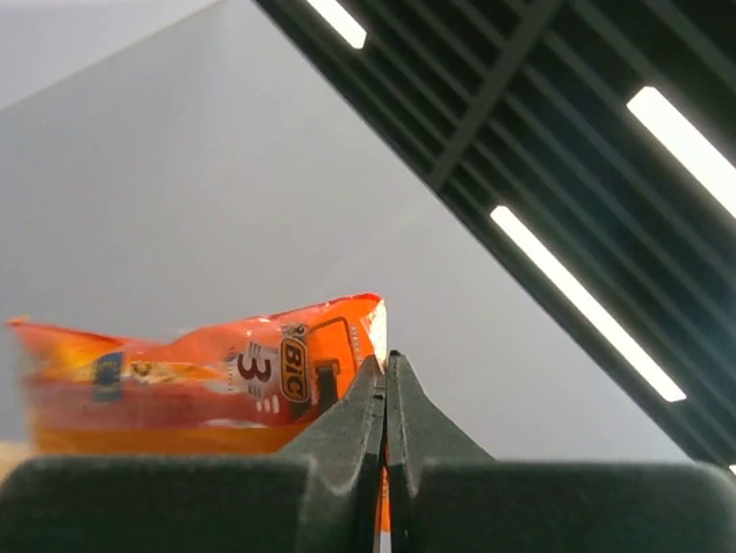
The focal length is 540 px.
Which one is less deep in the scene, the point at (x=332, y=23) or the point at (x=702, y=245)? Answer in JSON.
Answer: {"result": "point at (x=702, y=245)"}
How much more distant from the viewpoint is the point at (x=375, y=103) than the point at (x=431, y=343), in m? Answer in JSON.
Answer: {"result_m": 2.06}
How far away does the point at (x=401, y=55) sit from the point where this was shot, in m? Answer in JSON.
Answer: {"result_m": 2.38}
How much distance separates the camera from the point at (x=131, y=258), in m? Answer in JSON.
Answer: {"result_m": 0.60}
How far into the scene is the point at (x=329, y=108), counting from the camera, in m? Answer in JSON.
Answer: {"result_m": 0.73}
